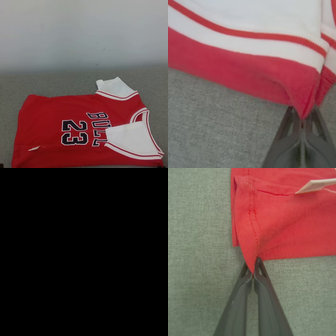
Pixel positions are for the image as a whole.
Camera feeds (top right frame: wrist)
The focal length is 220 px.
Distance from camera: which is greater, the point at [326, 151] or the point at [218, 42]?
point at [218, 42]
What's the length of the vector from the point at [202, 9] to the point at [304, 26] in centimeters? Number only.
5.8
How far away does the point at [305, 99] sit from the point where this was shot in centimeters? Number only.
9.1
camera to the point at [211, 60] longer than camera to the point at [314, 80]? Return a boolean.
True
Seen from the camera, which is farther off, the point at [202, 9] or the point at [304, 26]?
point at [202, 9]
Report the point-to-point distance between the point at [211, 60] and the point at [218, 42]. I need it in centimeters. Number only.
1.0
